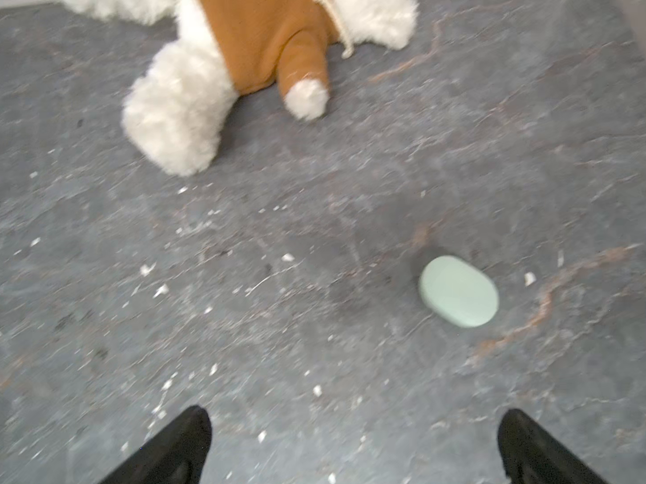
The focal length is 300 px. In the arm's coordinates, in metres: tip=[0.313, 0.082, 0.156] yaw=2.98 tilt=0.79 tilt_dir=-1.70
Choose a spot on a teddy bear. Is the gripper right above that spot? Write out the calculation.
Teddy bear: pixel (256, 33)
Spot straight below the gripper: (361, 383)
Gap right in the image ≈ -0.082 m
Gap up in the image ≈ 0.262 m
Image right, in the arm's axes = (cos(yaw), sin(yaw)) = (cos(2.98), sin(2.98)) = (-0.987, 0.161)
Image up, in the arm's axes = (-sin(yaw), cos(yaw)) = (-0.161, -0.987)
Move = gap right * image right + gap up * image up = -0.082 * (-0.987, 0.161) + 0.262 * (-0.161, -0.987) = (0.039, -0.272) m
New position = tip + move = (0.313, 0.082) + (0.039, -0.272) = (0.352, -0.190) m
Distance to move = sqrt(0.039^2 + (-0.272)^2) = 0.275 m
Lined up (within 0.02 m)? 0.275 >= 0.02, so no
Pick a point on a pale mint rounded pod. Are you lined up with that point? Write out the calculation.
Pale mint rounded pod: pixel (458, 292)
Spot straight below the gripper: (361, 383)
Gap right in the image ≈ 0.076 m
Gap up in the image ≈ 0.061 m
Image right, in the arm's axes = (cos(yaw), sin(yaw)) = (cos(2.98), sin(2.98)) = (-0.987, 0.161)
Image up, in the arm's axes = (-sin(yaw), cos(yaw)) = (-0.161, -0.987)
Move = gap right * image right + gap up * image up = 0.076 * (-0.987, 0.161) + 0.061 * (-0.161, -0.987) = (-0.085, -0.048) m
New position = tip + move = (0.313, 0.082) + (-0.085, -0.048) = (0.228, 0.034) m
Distance to move = sqrt((-0.085)^2 + (-0.048)^2) = 0.098 m
Lined up (within 0.02 m)? 0.098 >= 0.02, so no
